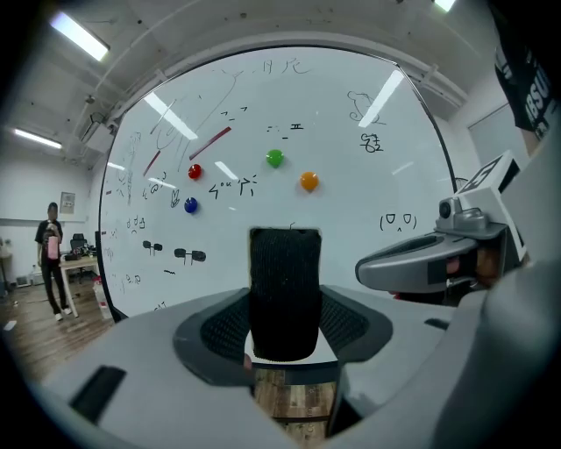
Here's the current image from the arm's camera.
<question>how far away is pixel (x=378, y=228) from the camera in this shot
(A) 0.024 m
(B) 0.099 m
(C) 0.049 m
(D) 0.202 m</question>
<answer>D</answer>
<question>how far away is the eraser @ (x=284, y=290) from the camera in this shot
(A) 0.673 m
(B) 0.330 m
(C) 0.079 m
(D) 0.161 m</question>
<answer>C</answer>
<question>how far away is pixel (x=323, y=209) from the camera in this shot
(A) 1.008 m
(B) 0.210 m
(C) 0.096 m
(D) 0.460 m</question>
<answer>B</answer>
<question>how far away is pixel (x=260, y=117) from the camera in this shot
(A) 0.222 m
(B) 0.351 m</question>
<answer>A</answer>
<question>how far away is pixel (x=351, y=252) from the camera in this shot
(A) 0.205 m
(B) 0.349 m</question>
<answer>A</answer>
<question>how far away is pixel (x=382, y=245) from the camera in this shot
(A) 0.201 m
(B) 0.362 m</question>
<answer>A</answer>
